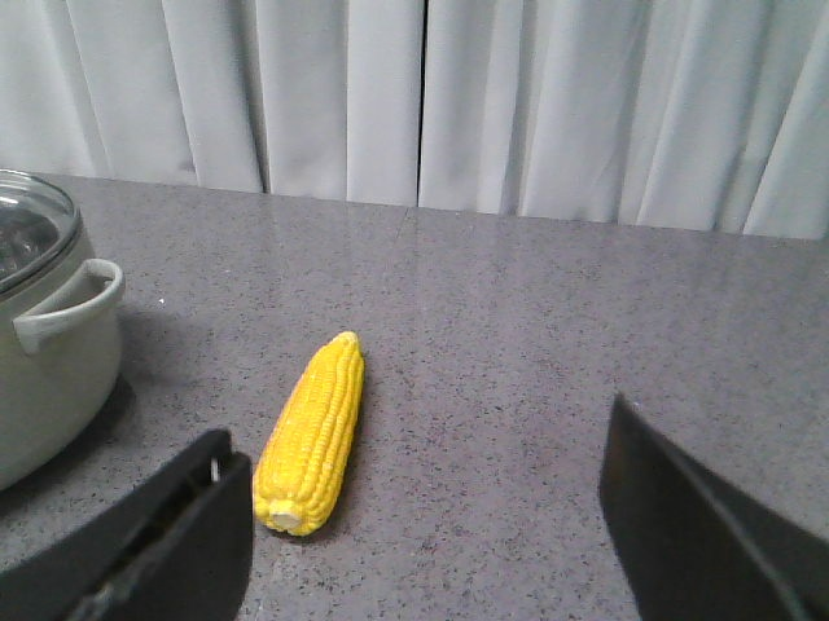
Horizontal move in the image needed to bring the pot near x=61, y=291 to the corn near x=298, y=478: right.
The corn near x=298, y=478 is the target; the vertical direction the lid near x=39, y=216 needs to travel in the image is down.
For the pot near x=61, y=291 versus the corn near x=298, y=478 in the camera frame, the vertical direction is up.
To place the lid near x=39, y=216 at the corn near x=298, y=478, the robot would have to move it horizontally to the right in the image.
